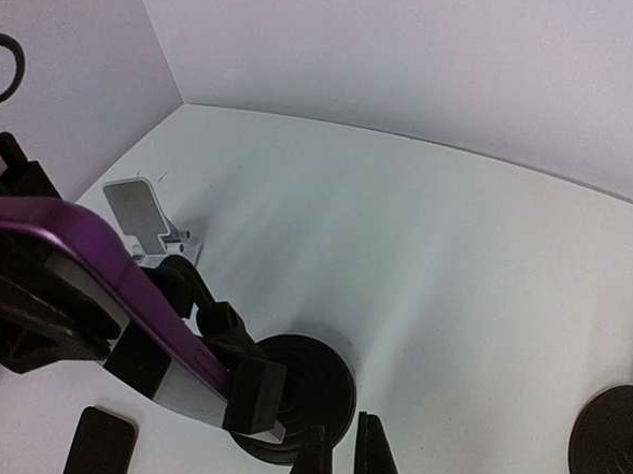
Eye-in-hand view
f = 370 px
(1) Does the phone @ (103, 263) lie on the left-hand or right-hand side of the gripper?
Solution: Left.
